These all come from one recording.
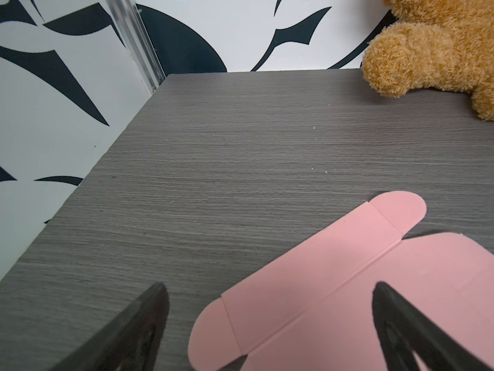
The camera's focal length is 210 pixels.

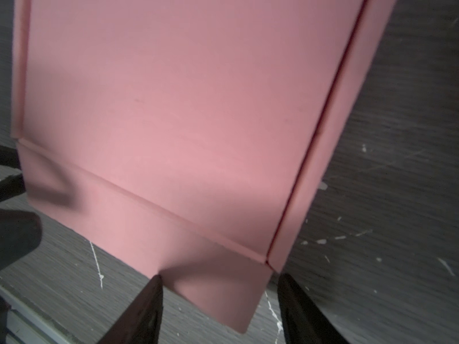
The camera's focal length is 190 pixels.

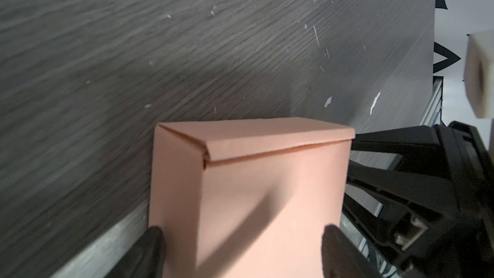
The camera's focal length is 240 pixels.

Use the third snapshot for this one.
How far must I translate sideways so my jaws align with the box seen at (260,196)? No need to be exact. Right by 9 mm
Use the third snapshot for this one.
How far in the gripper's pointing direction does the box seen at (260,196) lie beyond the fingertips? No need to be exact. 10 mm
